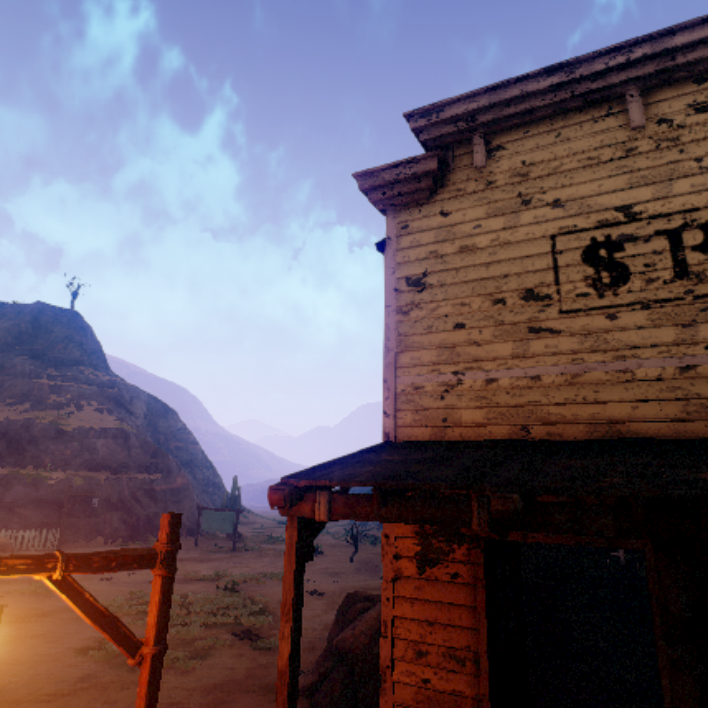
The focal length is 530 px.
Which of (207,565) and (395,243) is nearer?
(395,243)

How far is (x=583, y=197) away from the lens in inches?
251

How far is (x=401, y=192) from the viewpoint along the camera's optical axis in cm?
742

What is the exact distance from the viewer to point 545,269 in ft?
21.0

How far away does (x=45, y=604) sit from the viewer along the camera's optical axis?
1619cm

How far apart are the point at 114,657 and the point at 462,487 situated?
11428mm

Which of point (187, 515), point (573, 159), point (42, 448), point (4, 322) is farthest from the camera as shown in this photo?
point (4, 322)

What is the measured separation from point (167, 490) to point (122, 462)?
11.6 feet

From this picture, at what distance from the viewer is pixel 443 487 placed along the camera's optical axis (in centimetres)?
411

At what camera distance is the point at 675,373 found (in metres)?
5.52

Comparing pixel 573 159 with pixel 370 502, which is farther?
pixel 573 159

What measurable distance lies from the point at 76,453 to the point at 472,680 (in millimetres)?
34449

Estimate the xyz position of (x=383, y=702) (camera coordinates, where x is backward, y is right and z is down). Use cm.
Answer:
(-621, 33, 384)

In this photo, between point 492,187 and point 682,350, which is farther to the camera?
point 492,187

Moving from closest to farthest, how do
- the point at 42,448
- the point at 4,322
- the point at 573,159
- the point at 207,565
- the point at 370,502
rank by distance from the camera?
the point at 370,502 < the point at 573,159 < the point at 207,565 < the point at 42,448 < the point at 4,322

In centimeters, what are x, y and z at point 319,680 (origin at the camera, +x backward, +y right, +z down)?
(-1035, -65, 603)

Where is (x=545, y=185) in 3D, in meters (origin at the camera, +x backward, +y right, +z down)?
(-6.63, 2.45, -2.17)

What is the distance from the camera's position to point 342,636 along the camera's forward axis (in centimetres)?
1024

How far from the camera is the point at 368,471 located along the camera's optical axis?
15.8ft

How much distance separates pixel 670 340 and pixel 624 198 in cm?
177

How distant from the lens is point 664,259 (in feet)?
19.0

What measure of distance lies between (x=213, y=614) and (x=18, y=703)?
701 cm

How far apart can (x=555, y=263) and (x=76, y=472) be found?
34.1 metres
